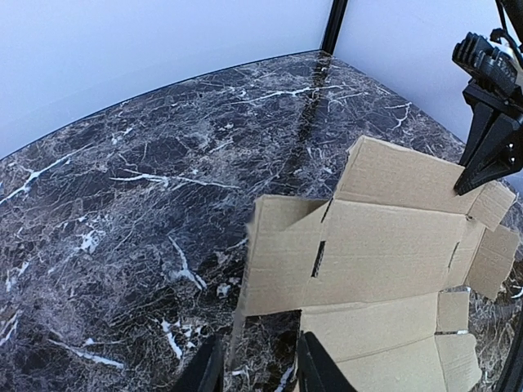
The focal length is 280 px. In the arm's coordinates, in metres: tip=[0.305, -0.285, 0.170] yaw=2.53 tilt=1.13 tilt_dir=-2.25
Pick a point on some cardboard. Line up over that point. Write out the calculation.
Cardboard: at (364, 259)
Going straight down, the gripper lands at: (234, 375)
Offset right in the image: about 0.095 m
Offset up in the image: about 0.077 m
Image right, in the arm's axes = (cos(yaw), sin(yaw)) = (cos(2.53), sin(2.53)) = (-0.819, 0.574)
Image up, in the arm's axes = (-sin(yaw), cos(yaw)) = (-0.574, -0.819)
Move = offset right * image right + offset up * image up = 0.095 * (-0.819, 0.574) + 0.077 * (-0.574, -0.819) = (-0.122, -0.009) m
New position = tip + move = (0.305, -0.285) + (-0.122, -0.009) = (0.183, -0.294) m
Length of the move = sqrt((-0.122)^2 + (-0.009)^2) = 0.122 m
Lined up already (within 0.02 m)? 0.122 >= 0.02, so no
